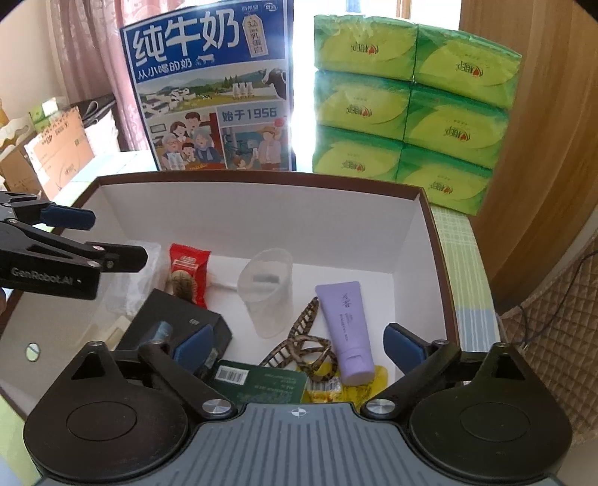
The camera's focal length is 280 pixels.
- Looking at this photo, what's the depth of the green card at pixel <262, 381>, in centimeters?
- Around 21 centimeters.
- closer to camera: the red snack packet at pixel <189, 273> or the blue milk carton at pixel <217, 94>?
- The red snack packet, I think.
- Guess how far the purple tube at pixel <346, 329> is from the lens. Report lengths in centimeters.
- It's about 24 centimeters away.
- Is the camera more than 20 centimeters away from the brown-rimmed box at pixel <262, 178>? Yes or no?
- yes
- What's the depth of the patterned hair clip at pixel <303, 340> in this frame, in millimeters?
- Roughly 235 millimeters.
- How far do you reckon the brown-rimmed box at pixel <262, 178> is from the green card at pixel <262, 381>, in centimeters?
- Just about 17 centimeters.
